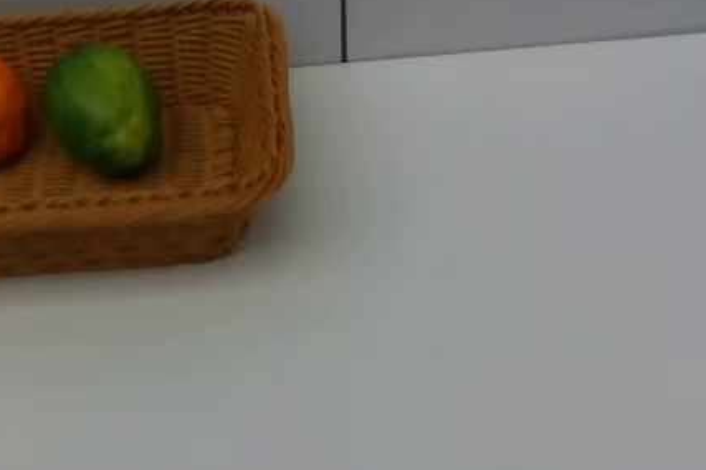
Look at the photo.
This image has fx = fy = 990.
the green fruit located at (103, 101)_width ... 6 centimeters
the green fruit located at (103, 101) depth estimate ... 55 centimeters
